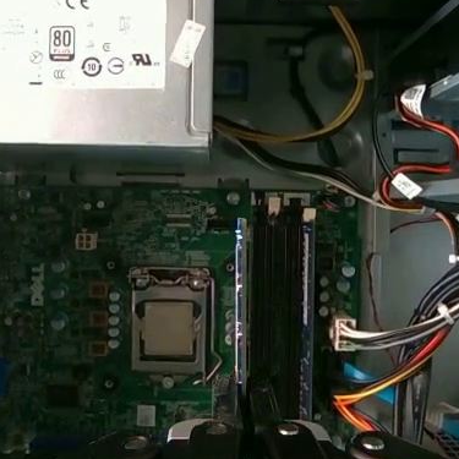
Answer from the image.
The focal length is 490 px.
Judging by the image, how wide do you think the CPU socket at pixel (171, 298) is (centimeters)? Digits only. 4.6
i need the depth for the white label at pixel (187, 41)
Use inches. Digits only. 6.4
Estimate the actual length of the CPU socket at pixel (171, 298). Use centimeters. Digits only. 6.5
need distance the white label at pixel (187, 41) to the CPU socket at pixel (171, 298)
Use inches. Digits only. 7.0
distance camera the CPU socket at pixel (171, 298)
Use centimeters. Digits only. 30.0
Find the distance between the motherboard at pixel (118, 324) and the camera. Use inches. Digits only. 11.9
